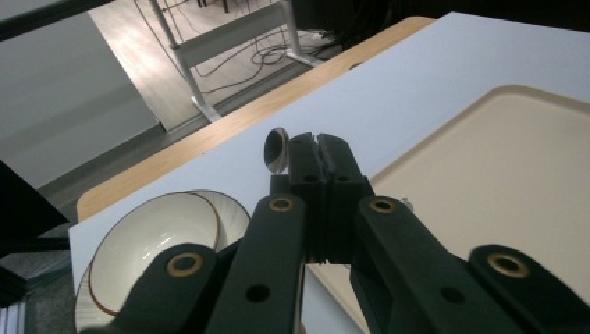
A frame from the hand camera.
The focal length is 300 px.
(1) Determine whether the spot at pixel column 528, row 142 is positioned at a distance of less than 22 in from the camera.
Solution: Yep.
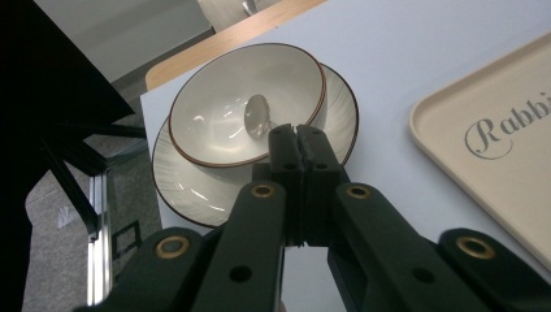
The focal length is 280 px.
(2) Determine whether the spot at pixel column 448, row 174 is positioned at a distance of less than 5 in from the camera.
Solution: Nope.
